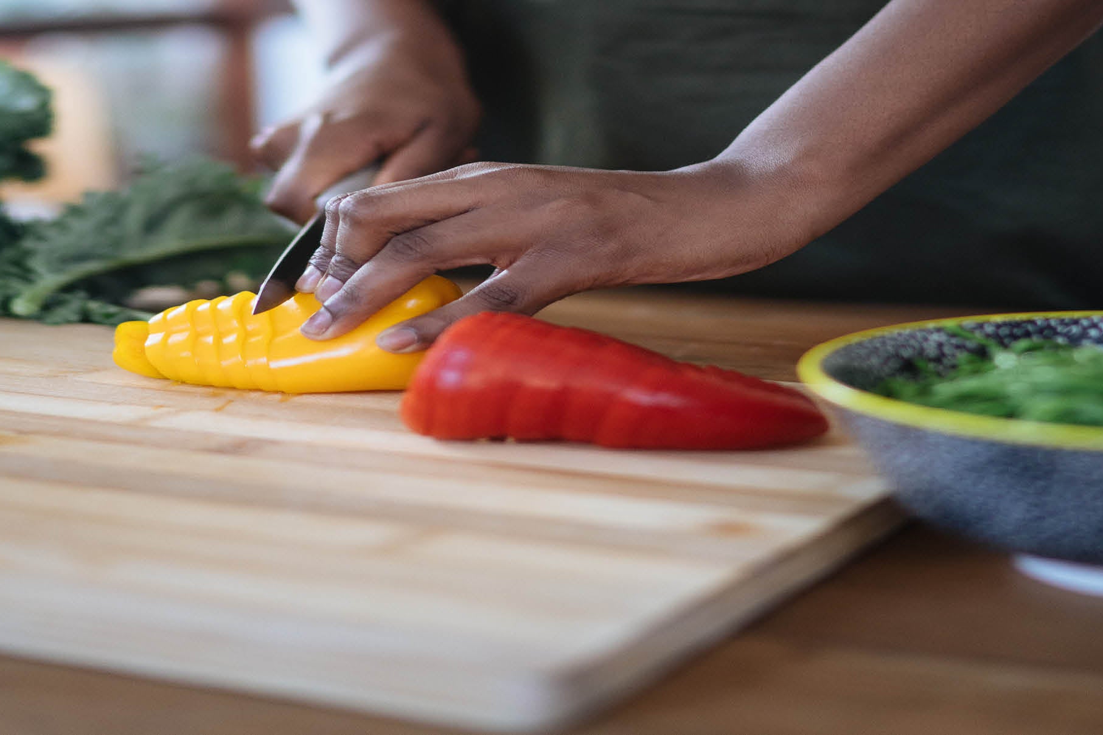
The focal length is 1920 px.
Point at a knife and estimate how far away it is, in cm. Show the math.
Position in the image: (305, 245)
Opposite edges: (254, 314), (370, 164)
Span in the image = sqrt((370 - 254)**2 + (314 - 164)**2) = 190 px
Physical span ~ 7.3 cm
Distance = focal length * physical span / span in the image = 1920 * 7.3 / 190 = 73.8 cm
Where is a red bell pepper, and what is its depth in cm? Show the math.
Position in the image: (594, 393)
Opposite edges: (415, 373), (825, 419)
Span in the image = sqrt((825 - 415)**2 + (419 - 373)**2) = 413 px
Physical span ~ 13.6 cm
Distance = focal length * physical span / span in the image = 1920 * 13.6 / 413 = 63.2 cm
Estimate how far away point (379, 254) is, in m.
0.708
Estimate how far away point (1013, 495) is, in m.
0.516
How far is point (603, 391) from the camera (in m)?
0.627
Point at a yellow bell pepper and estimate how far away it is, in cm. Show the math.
Position in the image: (274, 343)
Opposite edges: (115, 349), (456, 296)
Span in the image = sqrt((456 - 115)**2 + (349 - 296)**2) = 345 px
Physical span ~ 12.9 cm
Distance = focal length * physical span / span in the image = 1920 * 12.9 / 345 = 71.8 cm
